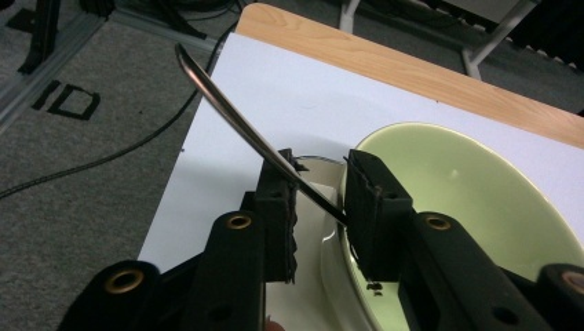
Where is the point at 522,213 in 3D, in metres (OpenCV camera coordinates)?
(0.117, 0.024, 0.150)

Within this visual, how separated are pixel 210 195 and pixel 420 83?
26.7 cm

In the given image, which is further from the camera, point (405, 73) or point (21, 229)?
point (21, 229)

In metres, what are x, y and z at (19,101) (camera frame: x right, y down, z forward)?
(-0.740, -0.175, 0.807)

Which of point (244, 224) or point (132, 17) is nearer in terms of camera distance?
point (244, 224)

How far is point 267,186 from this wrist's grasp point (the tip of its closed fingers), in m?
0.037

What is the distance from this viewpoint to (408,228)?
7.2 cm

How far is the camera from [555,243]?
0.458 feet

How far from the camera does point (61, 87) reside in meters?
0.863

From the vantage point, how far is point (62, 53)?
0.922 meters

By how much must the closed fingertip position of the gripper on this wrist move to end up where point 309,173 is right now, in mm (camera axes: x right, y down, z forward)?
(1, -3, 69)

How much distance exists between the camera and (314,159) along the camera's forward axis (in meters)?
0.177

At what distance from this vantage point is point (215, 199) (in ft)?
0.549

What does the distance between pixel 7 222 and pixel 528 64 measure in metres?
2.561

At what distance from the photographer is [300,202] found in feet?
0.590

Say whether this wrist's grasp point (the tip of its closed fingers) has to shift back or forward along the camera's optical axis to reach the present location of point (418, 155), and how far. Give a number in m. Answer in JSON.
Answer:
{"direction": "forward", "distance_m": 0.044}

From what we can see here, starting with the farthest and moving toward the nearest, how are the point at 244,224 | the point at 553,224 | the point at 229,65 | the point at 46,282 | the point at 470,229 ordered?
1. the point at 46,282
2. the point at 229,65
3. the point at 470,229
4. the point at 553,224
5. the point at 244,224

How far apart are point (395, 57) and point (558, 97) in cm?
204.8

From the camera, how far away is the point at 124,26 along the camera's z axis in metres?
1.055

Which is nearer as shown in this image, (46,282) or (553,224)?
(553,224)

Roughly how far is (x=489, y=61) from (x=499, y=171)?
6.559 ft

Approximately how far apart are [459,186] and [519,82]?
2.028 m

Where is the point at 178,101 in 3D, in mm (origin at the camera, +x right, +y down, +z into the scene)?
(-365, -207, 957)

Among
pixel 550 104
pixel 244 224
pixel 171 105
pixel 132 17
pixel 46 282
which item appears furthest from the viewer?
pixel 550 104

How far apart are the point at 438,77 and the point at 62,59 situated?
1064mm

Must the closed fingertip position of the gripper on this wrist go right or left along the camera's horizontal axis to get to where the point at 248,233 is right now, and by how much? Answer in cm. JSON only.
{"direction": "left", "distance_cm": 1.9}

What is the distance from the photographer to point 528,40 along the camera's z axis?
1882 millimetres
